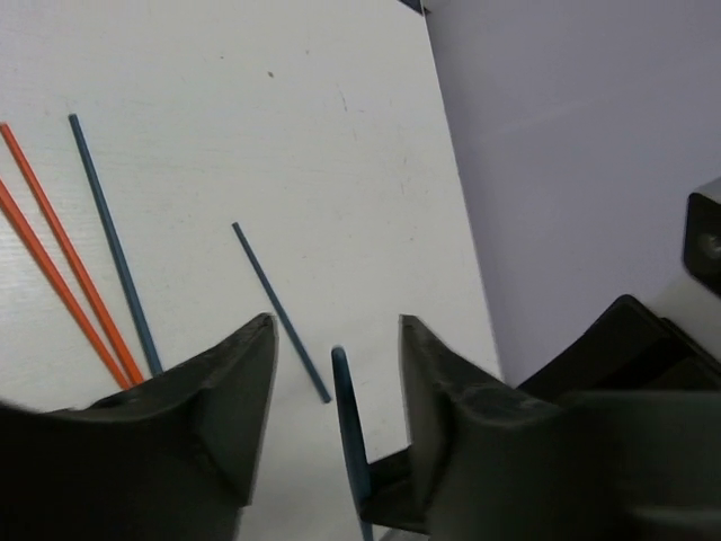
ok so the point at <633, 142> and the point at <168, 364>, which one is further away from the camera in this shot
the point at <633, 142>
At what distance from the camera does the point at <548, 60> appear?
~0.681 m
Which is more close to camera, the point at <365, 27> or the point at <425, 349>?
the point at <425, 349>
